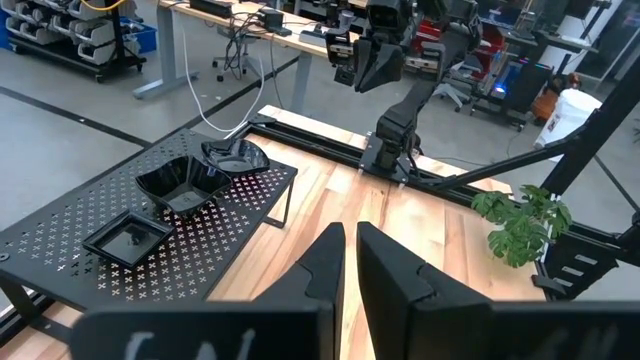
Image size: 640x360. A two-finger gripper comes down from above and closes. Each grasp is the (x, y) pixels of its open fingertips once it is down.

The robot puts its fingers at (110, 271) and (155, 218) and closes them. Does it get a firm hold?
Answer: No

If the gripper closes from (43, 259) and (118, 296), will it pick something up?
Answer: No

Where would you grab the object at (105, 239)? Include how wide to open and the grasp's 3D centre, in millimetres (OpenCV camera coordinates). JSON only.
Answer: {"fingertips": [[73, 247], [156, 268]], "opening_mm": 88, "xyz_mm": [-214, 78, 331]}

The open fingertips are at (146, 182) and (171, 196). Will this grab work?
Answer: Yes

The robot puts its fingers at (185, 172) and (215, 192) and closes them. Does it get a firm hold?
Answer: No

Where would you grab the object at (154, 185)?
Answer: [[131, 210], [167, 198]]

